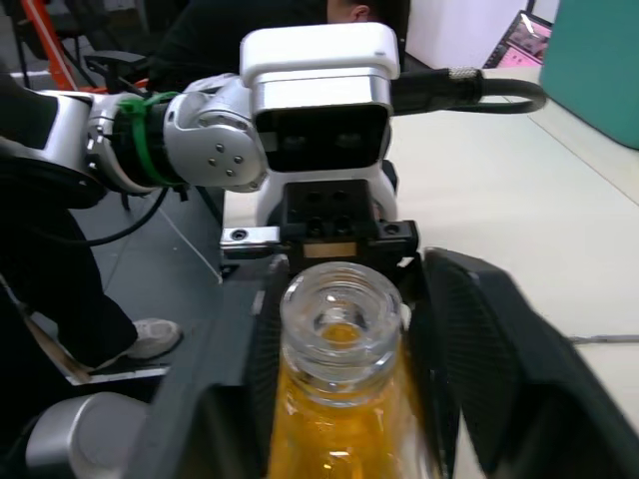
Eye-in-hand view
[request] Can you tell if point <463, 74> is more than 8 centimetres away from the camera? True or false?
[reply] True.
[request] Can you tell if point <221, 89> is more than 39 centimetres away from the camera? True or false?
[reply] False.
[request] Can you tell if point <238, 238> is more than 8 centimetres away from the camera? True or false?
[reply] True.
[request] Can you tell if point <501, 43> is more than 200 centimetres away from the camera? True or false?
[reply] False.
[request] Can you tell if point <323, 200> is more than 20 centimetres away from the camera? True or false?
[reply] False.
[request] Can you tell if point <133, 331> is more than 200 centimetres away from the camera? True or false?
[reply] False.
